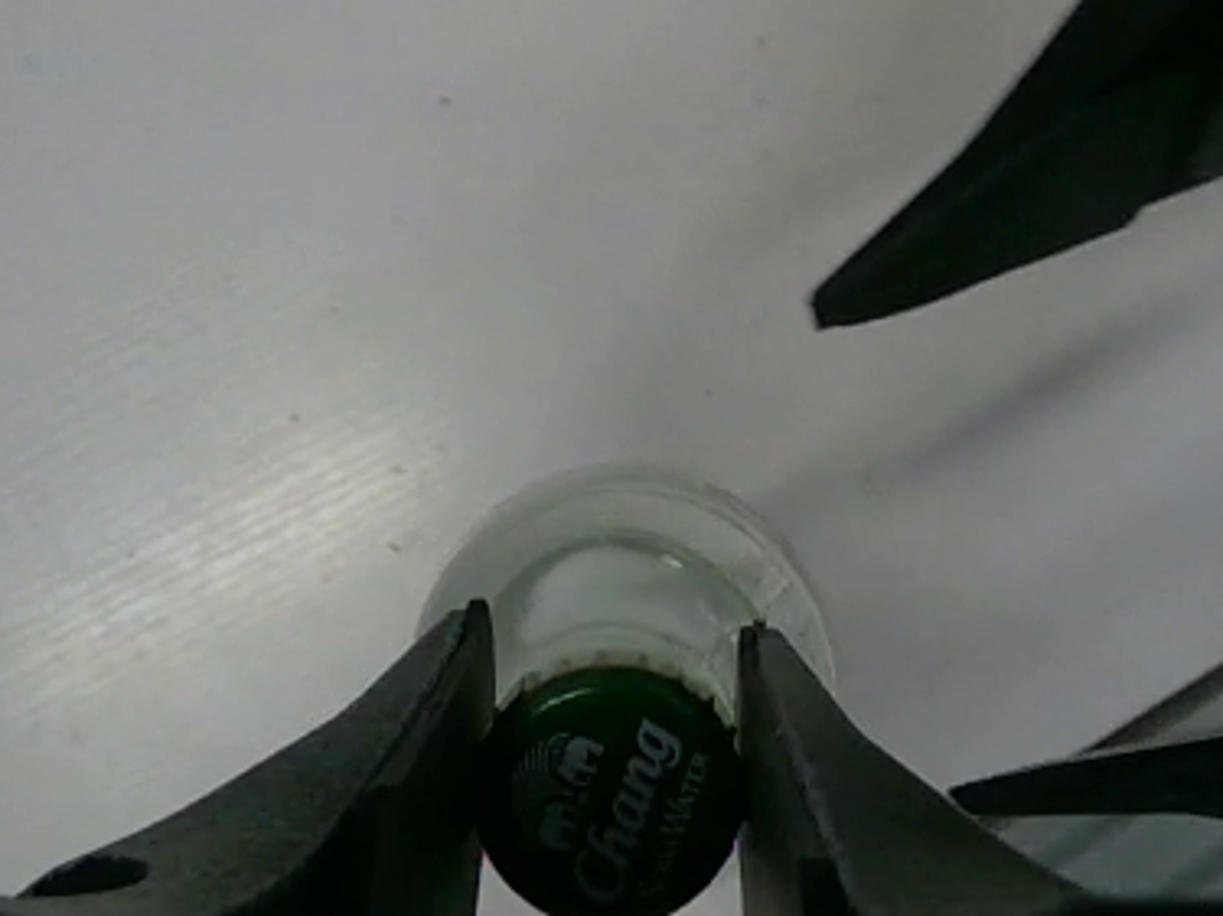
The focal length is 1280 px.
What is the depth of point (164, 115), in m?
0.400
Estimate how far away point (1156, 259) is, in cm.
42.0
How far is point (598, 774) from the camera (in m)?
0.097
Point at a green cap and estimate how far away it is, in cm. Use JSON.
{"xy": [608, 806], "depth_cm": 9.1}
